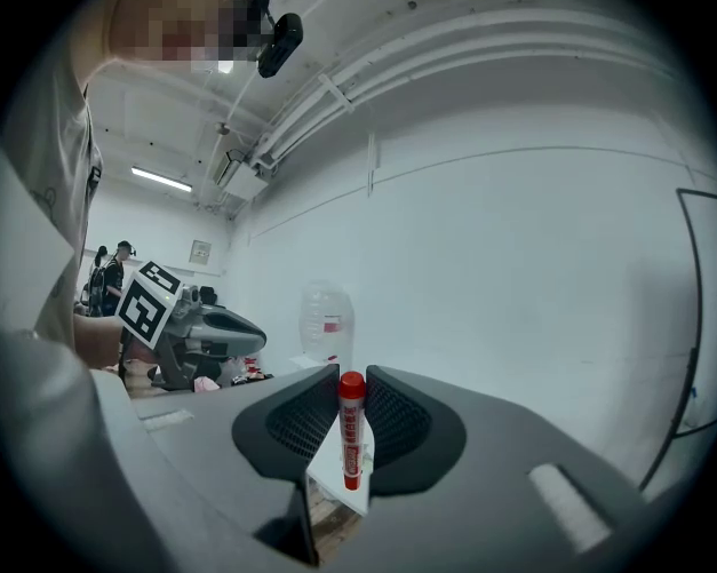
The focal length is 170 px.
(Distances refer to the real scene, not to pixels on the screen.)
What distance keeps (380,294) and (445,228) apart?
51.9cm

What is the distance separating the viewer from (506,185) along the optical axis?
63.1cm

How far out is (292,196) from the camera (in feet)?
6.262

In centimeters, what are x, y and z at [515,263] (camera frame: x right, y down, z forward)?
(69.0, -10.0, 60.3)

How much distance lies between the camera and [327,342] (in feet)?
3.280

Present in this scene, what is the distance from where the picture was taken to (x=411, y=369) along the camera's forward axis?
84.0 centimetres

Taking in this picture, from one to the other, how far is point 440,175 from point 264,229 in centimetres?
234.6

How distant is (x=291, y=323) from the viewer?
155.0 cm

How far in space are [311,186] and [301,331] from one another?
4.922 feet

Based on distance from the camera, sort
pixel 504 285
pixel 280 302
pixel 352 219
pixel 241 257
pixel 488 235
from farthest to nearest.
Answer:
pixel 241 257
pixel 280 302
pixel 352 219
pixel 488 235
pixel 504 285

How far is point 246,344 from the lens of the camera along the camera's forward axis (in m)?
0.197

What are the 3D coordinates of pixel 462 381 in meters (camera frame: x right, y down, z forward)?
(0.485, 0.444, 0.676)

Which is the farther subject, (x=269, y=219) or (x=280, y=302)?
(x=269, y=219)

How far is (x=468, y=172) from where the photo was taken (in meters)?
0.755

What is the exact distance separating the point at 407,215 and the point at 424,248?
242mm

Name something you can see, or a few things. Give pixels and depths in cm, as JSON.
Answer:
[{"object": "marker", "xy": [351, 435], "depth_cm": 10.2}]

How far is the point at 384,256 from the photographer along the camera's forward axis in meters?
1.029

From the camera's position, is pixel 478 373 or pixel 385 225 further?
pixel 385 225
